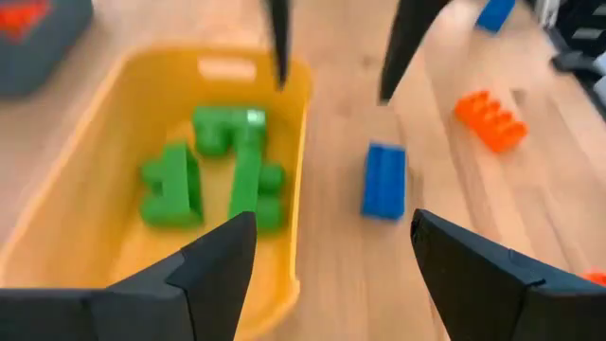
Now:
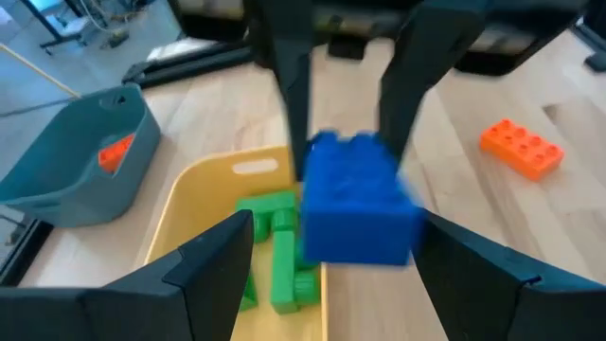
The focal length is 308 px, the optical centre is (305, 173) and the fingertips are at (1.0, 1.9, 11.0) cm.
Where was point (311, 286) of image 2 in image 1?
[275, 211]
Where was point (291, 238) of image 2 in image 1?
[258, 158]
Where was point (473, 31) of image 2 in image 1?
out of view
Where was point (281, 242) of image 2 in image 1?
[247, 161]
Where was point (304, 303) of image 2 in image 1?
[264, 228]
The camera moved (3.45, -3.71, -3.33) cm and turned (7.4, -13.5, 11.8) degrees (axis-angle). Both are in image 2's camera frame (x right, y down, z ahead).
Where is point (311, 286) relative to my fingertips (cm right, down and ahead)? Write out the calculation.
In image 1: (275, 211)
Lens distortion: small
Without the rotation = (275, 211) rotated by (-7.4, 13.5, -11.8) degrees = (361, 251)
Disparity in x = 361 - 311 = 50 px
Pixels from centre = 361 - 305 = 56 px
Depth = (focal length * move right - pixels from centre * move ahead) / disparity = (308 * 3.45 - 56 * (-3.33)) / 50 = (1062.6 - (-186.48)) / 50 = 1249.08 / 50 = 25.0 cm
Right of the camera = (x - centre x) * depth / focal length = (311 - 305) * 25.0 / 308 = 0.5 cm
Down from the camera = (y - centre y) * depth / focal length = (286 - 173) * 25.0 / 308 = 9.2 cm
From the fingertips = (right, down, depth) - fingertips = (0.5, 9.2, 25.0) - (1.0, 1.9, 11.0) = (-0.5, 7.3, 14.0) cm
If I closed now, would that point be between the fingertips? no
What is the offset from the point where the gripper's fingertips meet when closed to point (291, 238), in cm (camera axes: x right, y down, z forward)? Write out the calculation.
In image 1: (258, 158)
Lens distortion: small
Without the rotation = (258, 158) rotated by (-7.4, 13.5, -11.8) degrees = (333, 200)
Disparity in x = 333 - 291 = 42 px
Pixels from centre = 333 - 305 = 28 px
Depth = (focal length * move right - pixels from centre * move ahead) / disparity = (308 * 3.45 - 28 * (-3.33)) / 42 = (1062.6 - (-93.24)) / 42 = 1155.84 / 42 = 27.5 cm
Right of the camera = (x - centre x) * depth / focal length = (291 - 305) * 27.5 / 308 = -1.2 cm
Down from the camera = (y - centre y) * depth / focal length = (238 - 173) * 27.5 / 308 = 5.8 cm
From the fingertips = (right, down, depth) - fingertips = (-1.2, 5.8, 27.5) - (1.0, 1.9, 11.0) = (-2.2, 3.9, 16.5) cm
If I closed now, would that point be between the fingertips? no
